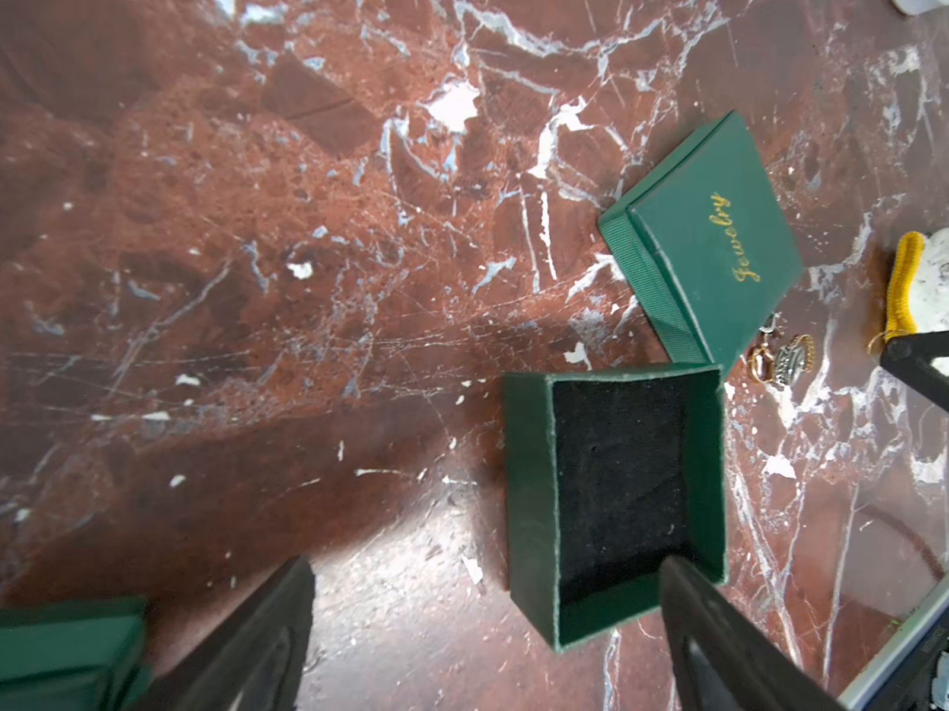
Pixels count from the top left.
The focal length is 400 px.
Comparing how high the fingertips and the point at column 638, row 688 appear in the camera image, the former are higher.
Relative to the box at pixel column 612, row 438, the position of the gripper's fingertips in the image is lower.
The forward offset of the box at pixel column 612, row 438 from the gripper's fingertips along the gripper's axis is 6 centimetres.
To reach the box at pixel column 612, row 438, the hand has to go right.
